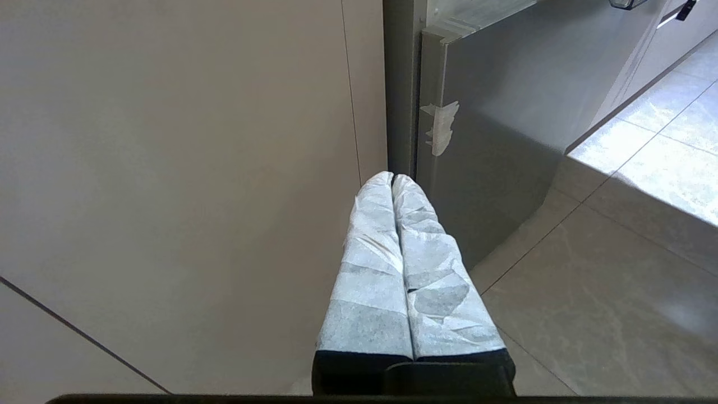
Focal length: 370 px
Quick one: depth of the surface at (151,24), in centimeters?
around 34.8 cm
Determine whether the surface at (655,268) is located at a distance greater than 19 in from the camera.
yes
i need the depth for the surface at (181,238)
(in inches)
around 20.3 in
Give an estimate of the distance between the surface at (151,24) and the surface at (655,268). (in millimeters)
around 1494 mm
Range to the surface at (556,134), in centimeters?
around 105.6 cm
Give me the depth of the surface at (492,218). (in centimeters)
around 107.7 cm
